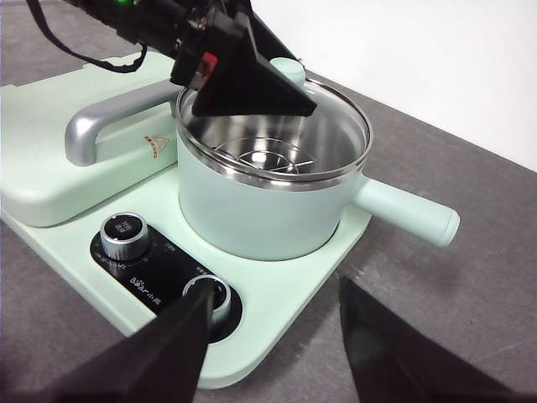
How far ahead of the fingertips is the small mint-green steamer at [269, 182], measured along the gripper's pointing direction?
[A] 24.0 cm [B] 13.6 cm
B
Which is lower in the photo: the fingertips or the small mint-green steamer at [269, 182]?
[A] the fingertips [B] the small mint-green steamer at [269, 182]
A
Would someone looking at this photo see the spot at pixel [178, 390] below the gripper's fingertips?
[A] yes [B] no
A
